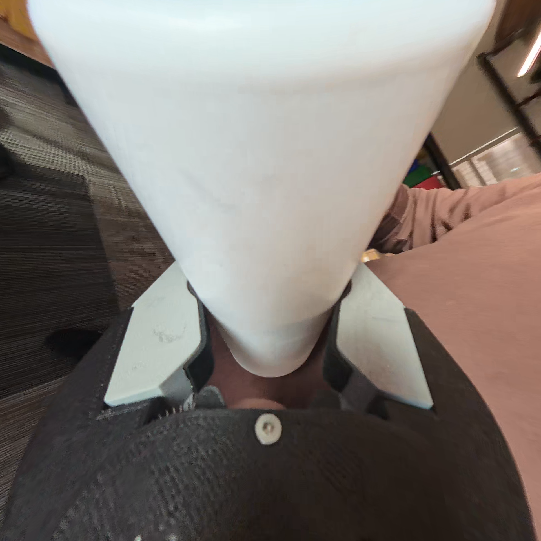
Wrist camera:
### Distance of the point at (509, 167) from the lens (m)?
3.296 m

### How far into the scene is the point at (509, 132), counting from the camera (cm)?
326.2 cm

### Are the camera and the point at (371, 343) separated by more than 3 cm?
Yes

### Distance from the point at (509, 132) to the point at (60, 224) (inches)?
205.7 in

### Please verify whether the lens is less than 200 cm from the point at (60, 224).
Yes

